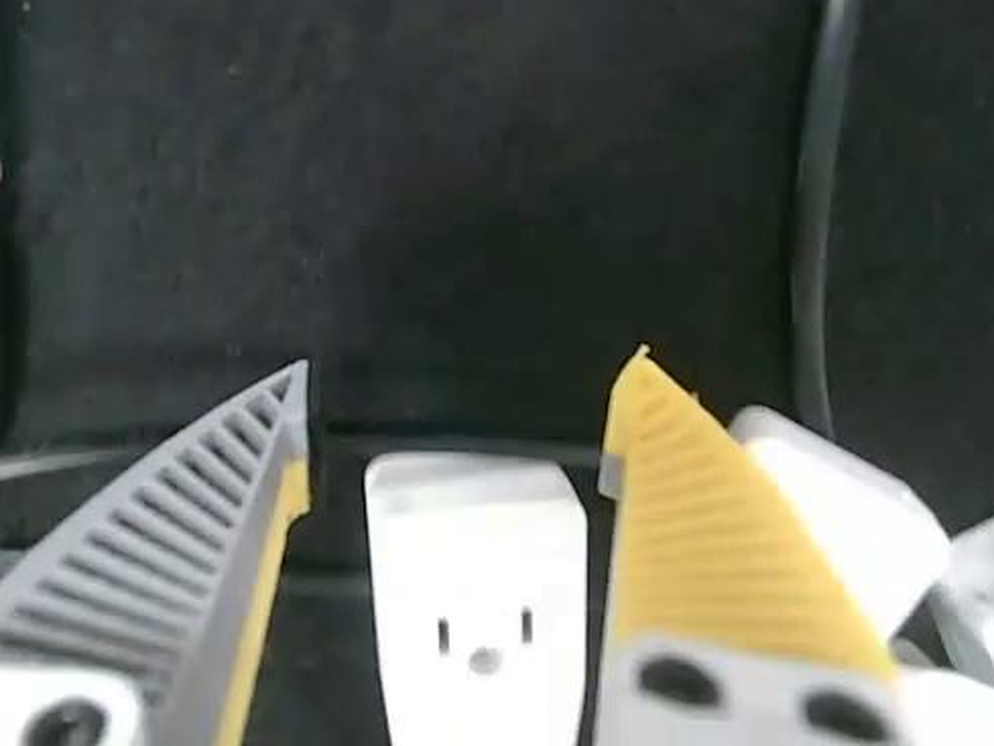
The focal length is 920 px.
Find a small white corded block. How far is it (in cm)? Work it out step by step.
Location: (476, 537)
Endpoints: (375, 599), (584, 599)
Span in pixels = 584 - 375 = 209 px
Physical span: about 2.9 cm
Distance = focal length * physical span / span in pixels = 920 * 2.9 / 209 = 12.8 cm
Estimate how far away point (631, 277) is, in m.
0.13
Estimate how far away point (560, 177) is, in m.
0.13
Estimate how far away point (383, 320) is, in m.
0.13
